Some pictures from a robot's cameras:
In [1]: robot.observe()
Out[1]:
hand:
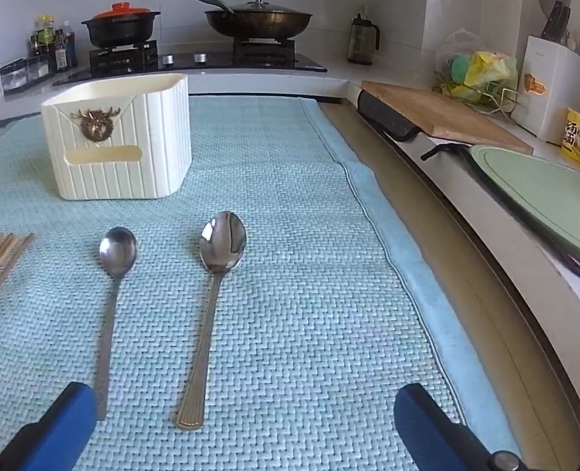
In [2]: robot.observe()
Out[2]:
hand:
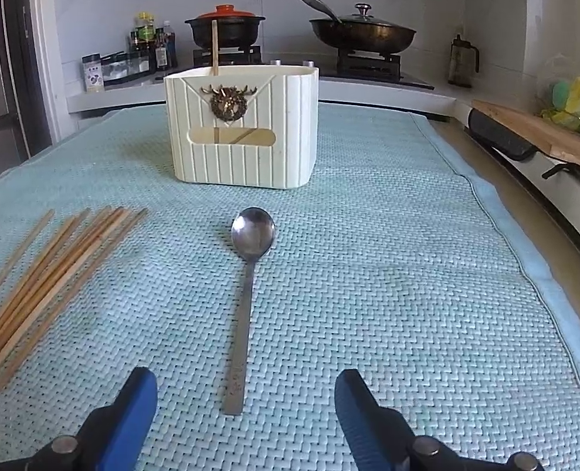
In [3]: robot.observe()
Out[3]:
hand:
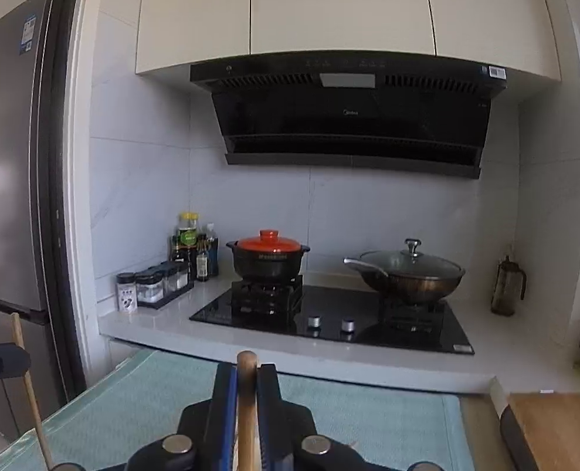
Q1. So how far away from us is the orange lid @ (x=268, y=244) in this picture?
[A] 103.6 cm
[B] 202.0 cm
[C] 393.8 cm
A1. [A]

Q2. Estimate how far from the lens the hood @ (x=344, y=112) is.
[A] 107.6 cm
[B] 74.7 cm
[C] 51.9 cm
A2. [A]

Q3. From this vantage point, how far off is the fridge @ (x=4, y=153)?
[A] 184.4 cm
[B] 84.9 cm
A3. [B]

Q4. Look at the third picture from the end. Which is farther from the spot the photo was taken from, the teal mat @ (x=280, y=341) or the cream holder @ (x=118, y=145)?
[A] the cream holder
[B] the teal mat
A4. [A]

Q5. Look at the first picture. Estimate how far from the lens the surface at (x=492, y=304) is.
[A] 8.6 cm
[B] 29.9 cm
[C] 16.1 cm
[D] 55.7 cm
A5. [B]

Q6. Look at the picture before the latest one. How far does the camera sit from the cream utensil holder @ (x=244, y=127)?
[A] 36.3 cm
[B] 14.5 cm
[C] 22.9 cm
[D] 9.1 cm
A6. [A]

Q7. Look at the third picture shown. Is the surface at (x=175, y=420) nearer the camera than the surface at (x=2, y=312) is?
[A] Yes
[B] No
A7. [A]

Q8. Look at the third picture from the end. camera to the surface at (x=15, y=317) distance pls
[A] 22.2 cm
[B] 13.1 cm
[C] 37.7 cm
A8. [A]

